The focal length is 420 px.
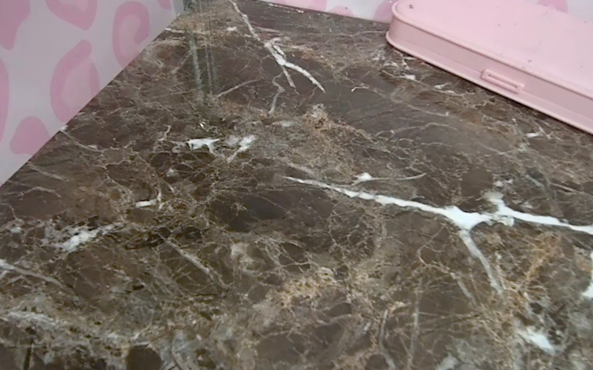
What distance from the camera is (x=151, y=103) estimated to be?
0.298m

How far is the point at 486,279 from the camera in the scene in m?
0.207

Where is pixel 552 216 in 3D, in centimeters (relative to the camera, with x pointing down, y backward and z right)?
(1.7, -23.7, 14.1)

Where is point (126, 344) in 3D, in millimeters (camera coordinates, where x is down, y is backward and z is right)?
(66, -178, -75)

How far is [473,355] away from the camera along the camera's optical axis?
18.0 centimetres

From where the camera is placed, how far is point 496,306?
19.7cm

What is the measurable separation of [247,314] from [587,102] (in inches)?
9.65

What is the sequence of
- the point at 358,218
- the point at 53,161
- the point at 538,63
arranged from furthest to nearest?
1. the point at 538,63
2. the point at 53,161
3. the point at 358,218

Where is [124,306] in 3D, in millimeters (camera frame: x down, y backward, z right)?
(53, -190, -81)

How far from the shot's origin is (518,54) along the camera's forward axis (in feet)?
0.975

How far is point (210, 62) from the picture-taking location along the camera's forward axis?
13.21 inches

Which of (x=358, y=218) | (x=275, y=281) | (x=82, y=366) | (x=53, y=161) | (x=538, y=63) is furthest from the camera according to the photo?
(x=538, y=63)

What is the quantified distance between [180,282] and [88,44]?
240 millimetres

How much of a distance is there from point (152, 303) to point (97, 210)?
2.70 inches

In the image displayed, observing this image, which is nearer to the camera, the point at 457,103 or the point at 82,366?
the point at 82,366

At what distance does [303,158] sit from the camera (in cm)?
26.3

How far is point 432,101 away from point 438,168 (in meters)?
0.068

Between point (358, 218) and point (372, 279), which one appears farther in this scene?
point (358, 218)

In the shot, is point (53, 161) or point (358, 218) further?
point (53, 161)

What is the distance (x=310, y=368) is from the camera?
0.174m

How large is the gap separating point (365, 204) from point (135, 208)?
0.424ft

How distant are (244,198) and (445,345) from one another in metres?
0.126

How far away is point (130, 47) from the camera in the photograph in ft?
1.289
